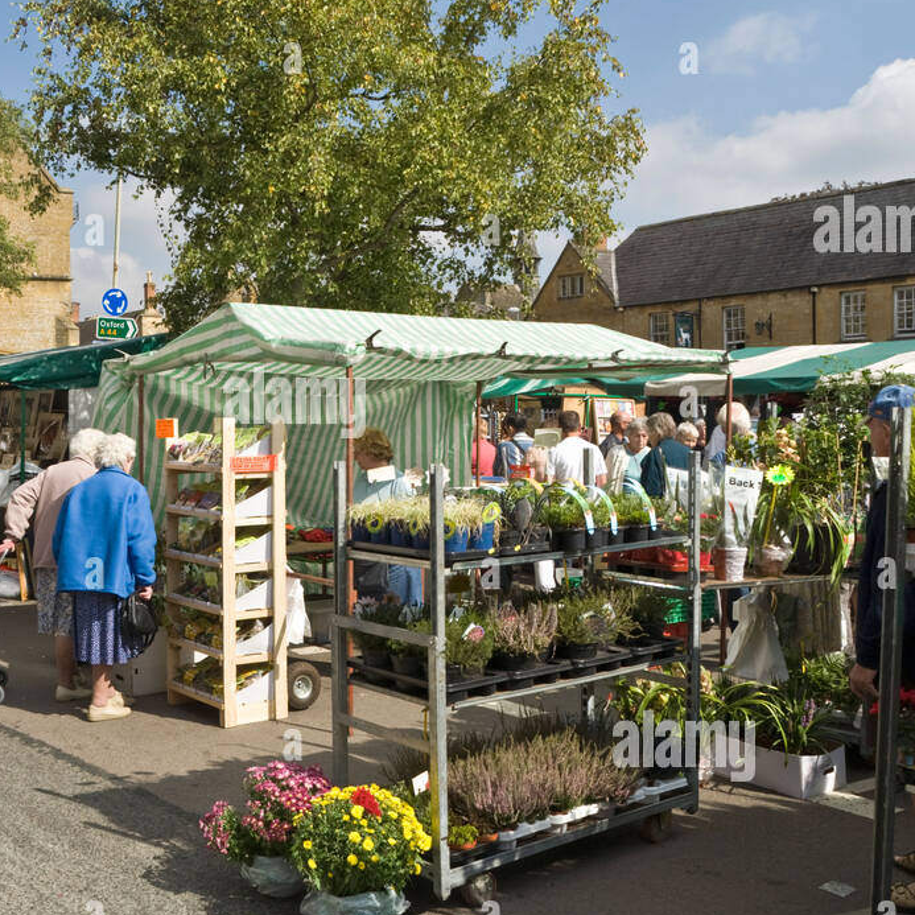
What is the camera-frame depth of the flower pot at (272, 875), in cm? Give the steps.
Edge pixels: (242, 876), (302, 876)
Real span across the view ≈ 24.2 cm
Span in the image = 302 - 242 = 60 px
Focal length ≈ 1100 px
Distance = focal length * real span / span in the image = 1100 * 24.2 / 60 = 443.7 cm
